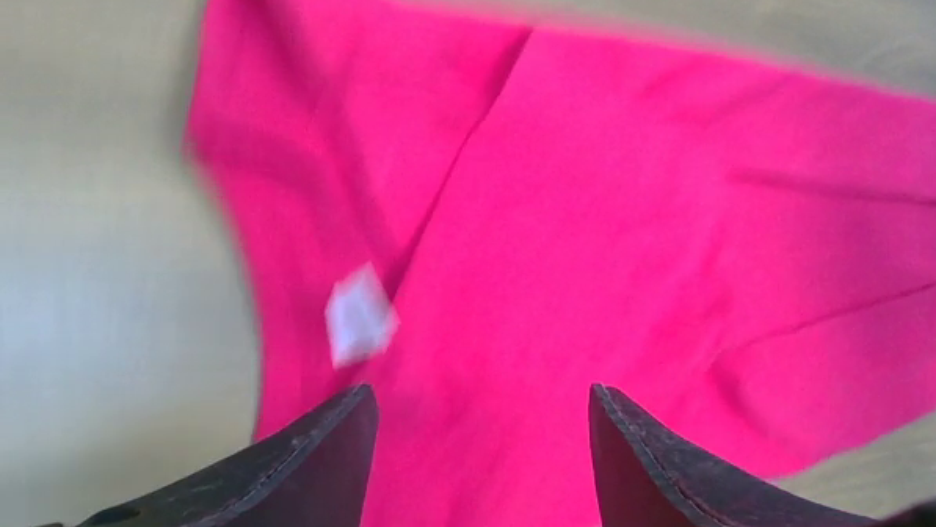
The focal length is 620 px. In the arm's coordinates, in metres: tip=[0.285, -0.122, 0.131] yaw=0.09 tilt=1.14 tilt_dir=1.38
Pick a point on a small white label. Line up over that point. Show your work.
Small white label: pixel (361, 312)
Where the gripper would land: (346, 414)
Offset right in the image ≈ 0.003 m
Offset up in the image ≈ 0.040 m
Image right, in the arm's axes = (cos(yaw), sin(yaw)) = (cos(0.09), sin(0.09)) = (0.996, 0.090)
Image up, in the arm's axes = (-sin(yaw), cos(yaw)) = (-0.090, 0.996)
Move = offset right × image right + offset up × image up = 0.003 × (0.996, 0.090) + 0.040 × (-0.090, 0.996) = (-0.001, 0.040) m
Goal = tip + move = (0.285, -0.122) + (-0.001, 0.040) = (0.284, -0.082) m
Distance to move = √((-0.001)² + 0.040²) = 0.040 m
Lined up to begin with (within 0.02 m)? 0.040 ≥ 0.02, so no
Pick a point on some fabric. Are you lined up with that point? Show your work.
Fabric: pixel (737, 242)
Where the gripper would land: (346, 414)
Offset right in the image ≈ 0.240 m
Offset up in the image ≈ 0.108 m
Image right, in the arm's axes = (cos(yaw), sin(yaw)) = (cos(0.09), sin(0.09)) = (0.996, 0.090)
Image up, in the arm's axes = (-sin(yaw), cos(yaw)) = (-0.090, 0.996)
Move = offset right × image right + offset up × image up = 0.240 × (0.996, 0.090) + 0.108 × (-0.090, 0.996) = (0.229, 0.129) m
Goal = tip + move = (0.285, -0.122) + (0.229, 0.129) = (0.514, 0.007) m
Distance to move = √(0.229² + 0.129²) = 0.263 m
Lined up (within 0.02 m)? 0.263 ≥ 0.02, so no
